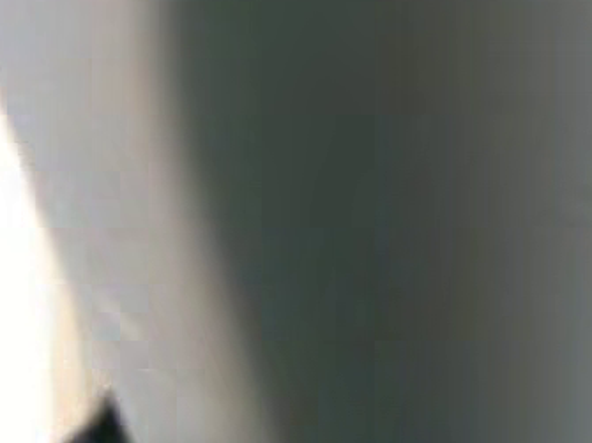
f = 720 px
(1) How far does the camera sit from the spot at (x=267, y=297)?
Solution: about 7.7 centimetres
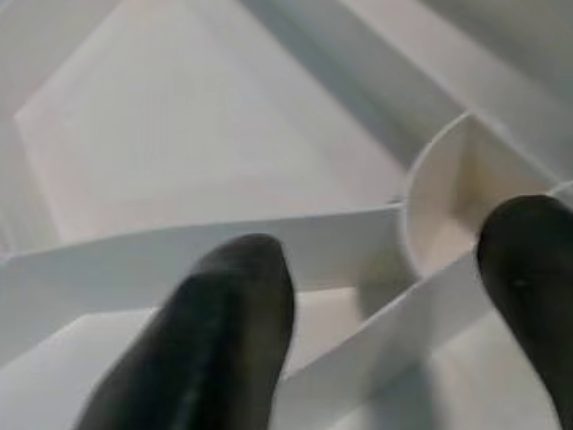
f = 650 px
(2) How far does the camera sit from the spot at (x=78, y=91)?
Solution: about 21.4 centimetres
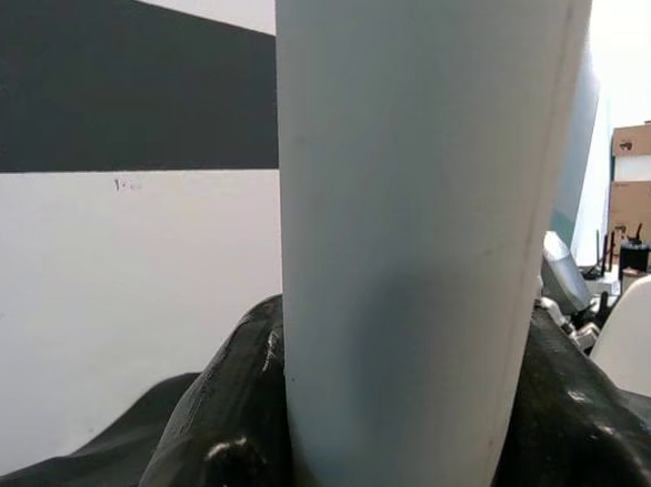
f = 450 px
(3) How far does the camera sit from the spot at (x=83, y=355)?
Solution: about 52.2 centimetres
